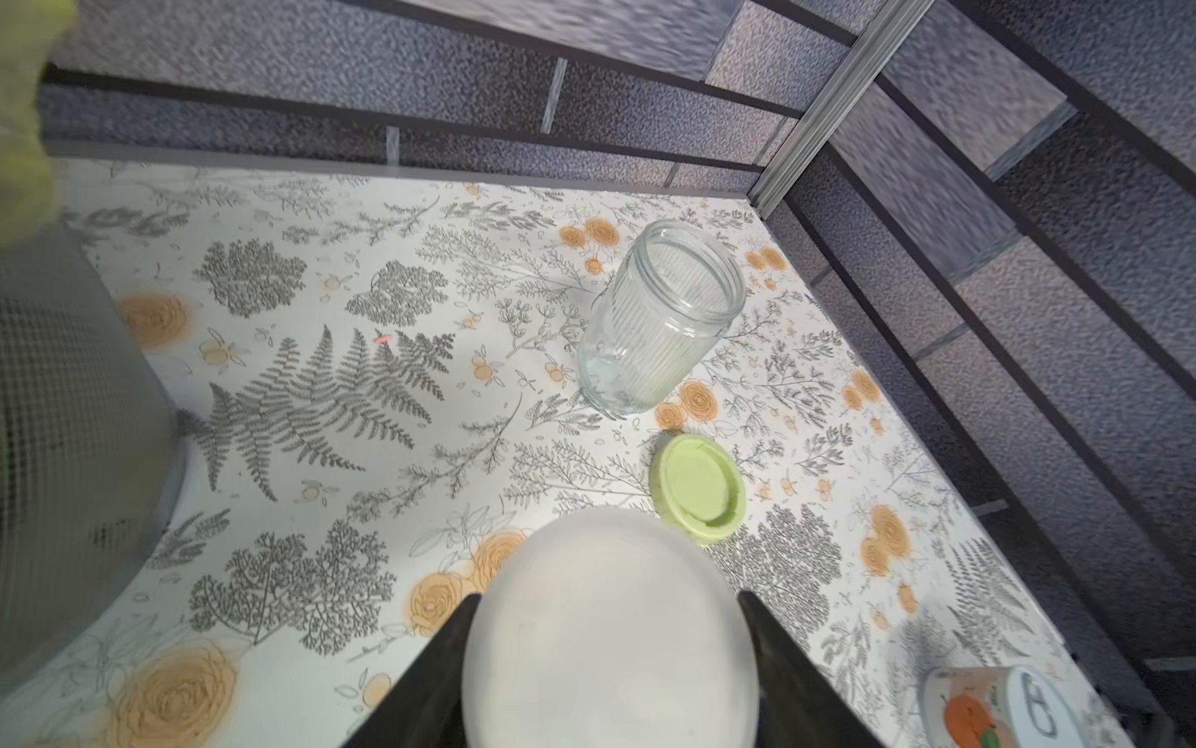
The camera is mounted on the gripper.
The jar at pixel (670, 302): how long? 0.14 m
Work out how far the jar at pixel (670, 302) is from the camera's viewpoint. 0.24 m
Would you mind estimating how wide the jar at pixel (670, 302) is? 0.07 m
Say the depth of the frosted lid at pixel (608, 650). 0.08 m
